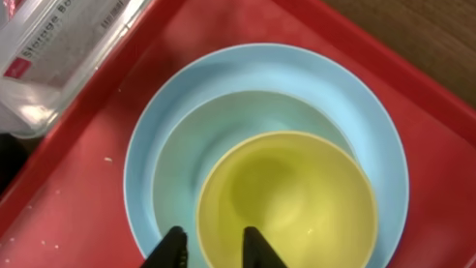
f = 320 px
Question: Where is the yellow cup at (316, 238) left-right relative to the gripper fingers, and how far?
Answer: Right: 49 millimeters

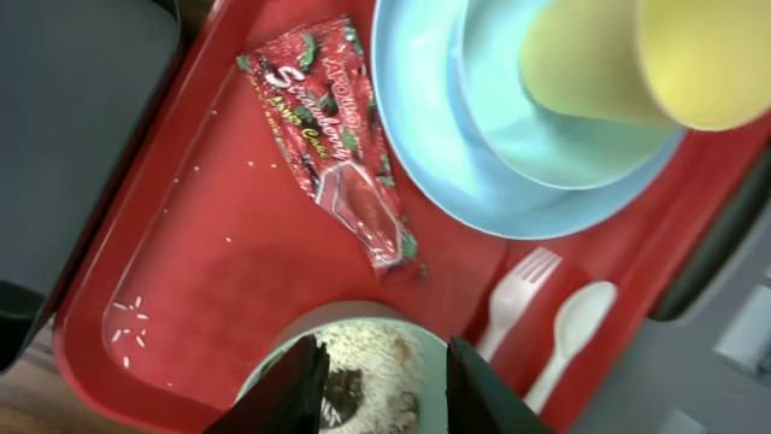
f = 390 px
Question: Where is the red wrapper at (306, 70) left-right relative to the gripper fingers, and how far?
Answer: Left: 38 millimeters

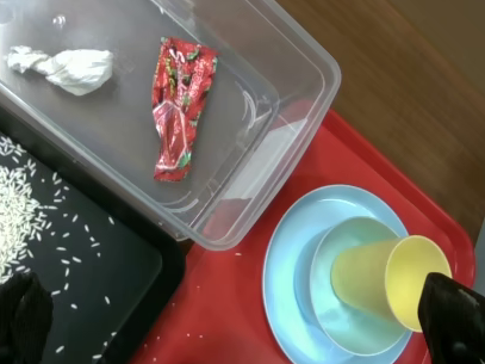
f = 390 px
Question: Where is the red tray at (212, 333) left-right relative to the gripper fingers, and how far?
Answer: Left: 20 millimeters

